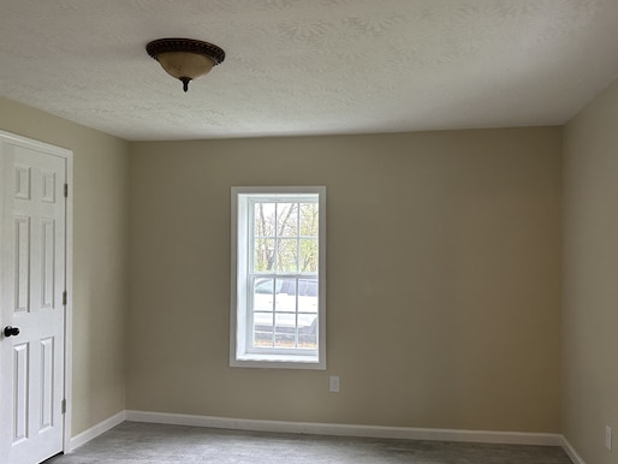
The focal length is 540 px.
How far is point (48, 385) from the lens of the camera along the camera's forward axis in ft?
12.0

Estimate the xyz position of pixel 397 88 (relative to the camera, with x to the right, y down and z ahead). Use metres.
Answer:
(0.50, -0.81, 3.04)

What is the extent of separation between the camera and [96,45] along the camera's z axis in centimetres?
242

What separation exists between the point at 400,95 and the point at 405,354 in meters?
1.98

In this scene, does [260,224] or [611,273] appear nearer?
[611,273]

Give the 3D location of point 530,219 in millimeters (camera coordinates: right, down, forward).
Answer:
(1642, -93, 3962)

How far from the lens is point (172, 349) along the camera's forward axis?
14.7 ft

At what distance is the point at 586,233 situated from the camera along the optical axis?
3.35 meters

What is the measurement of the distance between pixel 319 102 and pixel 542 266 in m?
2.05

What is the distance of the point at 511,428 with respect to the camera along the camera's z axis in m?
3.96

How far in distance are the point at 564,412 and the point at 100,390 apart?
351 cm

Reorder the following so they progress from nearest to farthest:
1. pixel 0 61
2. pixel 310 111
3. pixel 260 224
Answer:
pixel 0 61 → pixel 310 111 → pixel 260 224

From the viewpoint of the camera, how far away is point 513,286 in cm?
398

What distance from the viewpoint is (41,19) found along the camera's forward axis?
7.08ft

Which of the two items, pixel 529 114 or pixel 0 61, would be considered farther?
pixel 529 114

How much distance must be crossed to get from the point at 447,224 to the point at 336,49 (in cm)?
202

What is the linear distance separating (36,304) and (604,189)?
3.57 meters

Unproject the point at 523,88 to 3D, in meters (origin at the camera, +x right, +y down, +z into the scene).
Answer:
(1.21, -0.81, 3.02)

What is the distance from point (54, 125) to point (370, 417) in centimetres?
313

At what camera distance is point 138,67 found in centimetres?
272

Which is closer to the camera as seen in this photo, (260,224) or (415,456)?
(415,456)

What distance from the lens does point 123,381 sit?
14.9ft

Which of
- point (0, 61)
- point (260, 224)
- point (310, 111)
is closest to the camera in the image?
point (0, 61)
